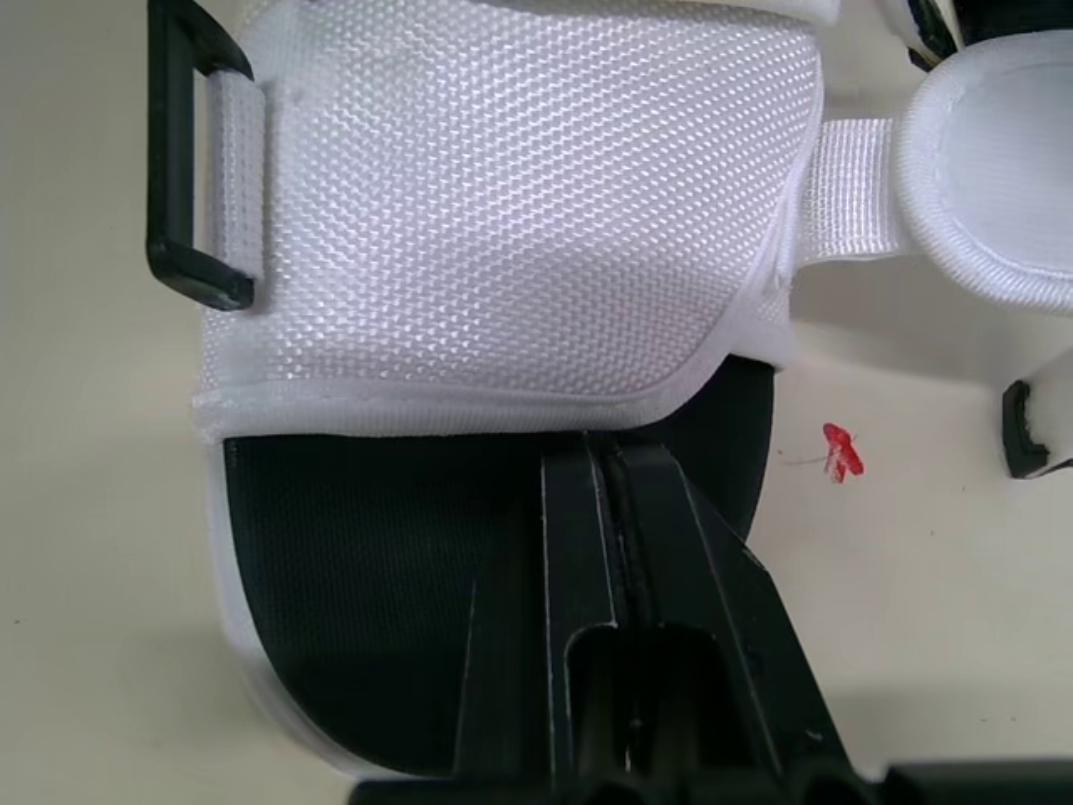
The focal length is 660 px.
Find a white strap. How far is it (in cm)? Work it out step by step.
Position in the image: (850, 222)
Edge pixels: (846, 119), (857, 258)
Size in the image = √((857 - 846)² + (258 - 119)²) = 139 px
True size ≈ 2.4 cm
Depth = focal length × true size / size in the image = 660 × 2.4 / 139 = 11.4 cm
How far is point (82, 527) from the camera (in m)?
0.097
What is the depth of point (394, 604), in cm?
8.9
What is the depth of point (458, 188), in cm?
7.7
